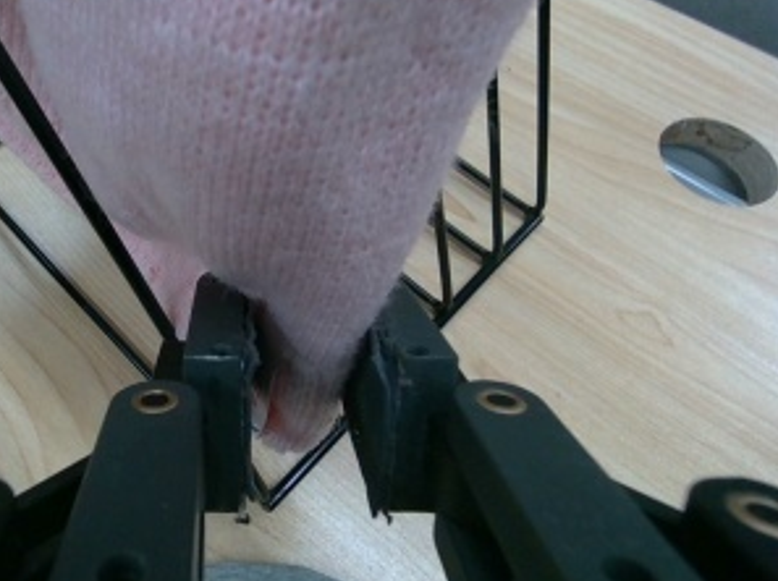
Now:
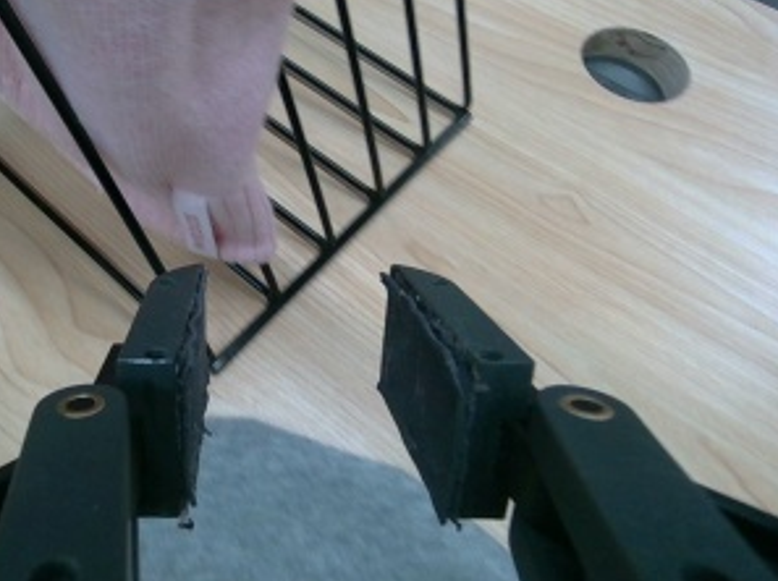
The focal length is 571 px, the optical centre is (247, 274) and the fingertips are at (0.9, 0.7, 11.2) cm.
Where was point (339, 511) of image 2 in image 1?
out of view
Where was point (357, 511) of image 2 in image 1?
out of view
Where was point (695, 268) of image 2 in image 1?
out of view
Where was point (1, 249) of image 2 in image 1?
[42, 354]
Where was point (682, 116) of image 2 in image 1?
[772, 222]
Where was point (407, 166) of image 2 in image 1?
[474, 272]
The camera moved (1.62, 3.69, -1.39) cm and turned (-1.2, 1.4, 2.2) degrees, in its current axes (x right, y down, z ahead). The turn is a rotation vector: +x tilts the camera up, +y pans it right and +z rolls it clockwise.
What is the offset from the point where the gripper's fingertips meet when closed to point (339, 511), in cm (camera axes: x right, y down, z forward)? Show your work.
Same point in image 1: out of view, so can't triangulate
Estimated depth ≈ 17.1 cm
Right of the camera = (x − centre x) × depth ÷ focal length = (339 − 247) × 17.1 ÷ 571 = 2.8 cm
Down from the camera = (y − centre y) × depth ÷ focal length = (511 − 274) × 17.1 ÷ 571 = 7.1 cm
Offset = (right, down, depth) − fingertips = (2.8, 7.1, 17.1) − (0.9, 0.7, 11.2) = (1.9, 6.4, 5.9) cm
Between the fingers? no
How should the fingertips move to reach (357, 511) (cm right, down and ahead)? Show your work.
Same point in image 1: out of view, so can't triangulate
Estimated depth ≈ 17.1 cm
Right of the camera = (x − centre x) × depth ÷ focal length = (357 − 247) × 17.1 ÷ 571 = 3.3 cm
Down from the camera = (y − centre y) × depth ÷ focal length = (511 − 274) × 17.1 ÷ 571 = 7.1 cm
Offset = (right, down, depth) − fingertips = (3.3, 7.1, 17.1) − (0.9, 0.7, 11.2) = (2.4, 6.4, 5.9) cm
Between the fingers? no
